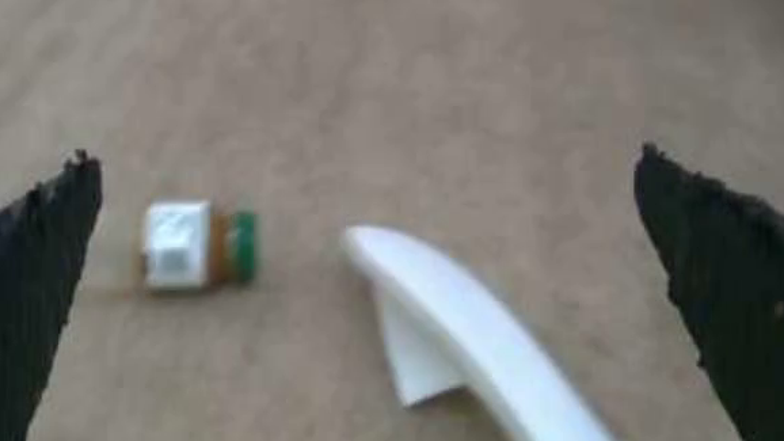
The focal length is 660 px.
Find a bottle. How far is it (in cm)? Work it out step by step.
Position in the image: (191, 247)
Edges: (141, 245), (259, 245)
Span in the image = 259 - 141 = 118 px
True span: about 9.1 cm
Depth = focal length * true span / span in the image = 660 * 9.1 / 118 = 50.9 cm
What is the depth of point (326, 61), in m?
0.767
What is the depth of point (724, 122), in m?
0.703
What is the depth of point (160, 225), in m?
0.511
